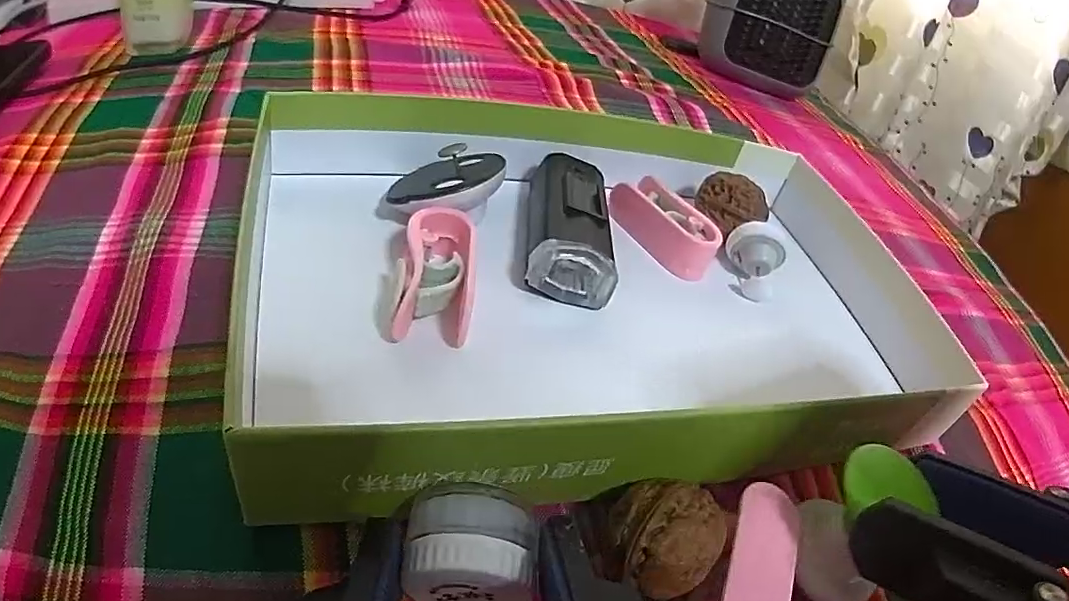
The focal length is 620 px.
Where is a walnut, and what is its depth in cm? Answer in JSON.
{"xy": [669, 539], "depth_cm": 12.2}
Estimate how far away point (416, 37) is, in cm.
34.6
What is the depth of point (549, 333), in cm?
18.5
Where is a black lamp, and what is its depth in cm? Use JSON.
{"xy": [567, 242], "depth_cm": 18.2}
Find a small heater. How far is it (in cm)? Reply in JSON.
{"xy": [768, 13], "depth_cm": 38.4}
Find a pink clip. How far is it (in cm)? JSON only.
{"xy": [754, 587], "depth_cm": 11.7}
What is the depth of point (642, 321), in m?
0.198
